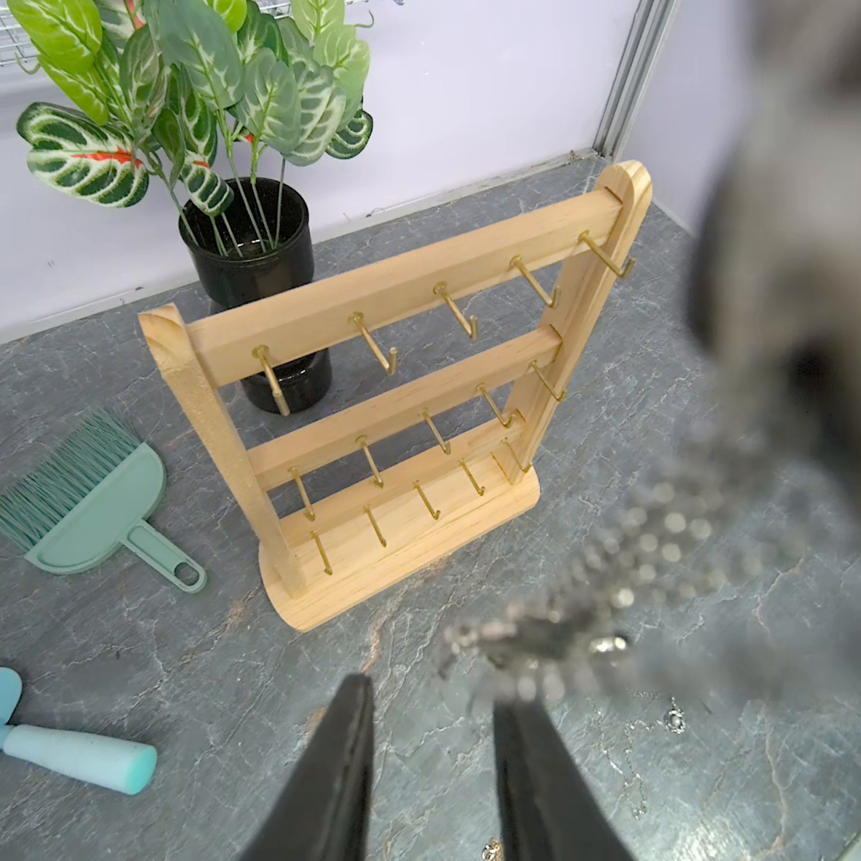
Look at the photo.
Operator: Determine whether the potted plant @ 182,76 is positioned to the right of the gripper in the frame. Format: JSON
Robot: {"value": false}
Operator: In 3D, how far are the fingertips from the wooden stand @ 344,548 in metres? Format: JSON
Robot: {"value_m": 0.303}
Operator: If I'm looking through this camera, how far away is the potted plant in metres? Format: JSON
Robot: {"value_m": 0.292}
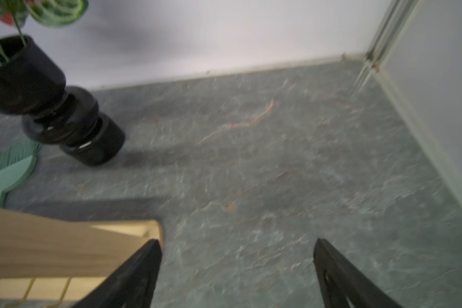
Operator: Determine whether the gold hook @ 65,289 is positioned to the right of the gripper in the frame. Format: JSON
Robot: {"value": false}
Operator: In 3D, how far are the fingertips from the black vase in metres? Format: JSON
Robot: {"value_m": 0.308}
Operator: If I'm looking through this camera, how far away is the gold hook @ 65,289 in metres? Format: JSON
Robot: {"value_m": 0.219}
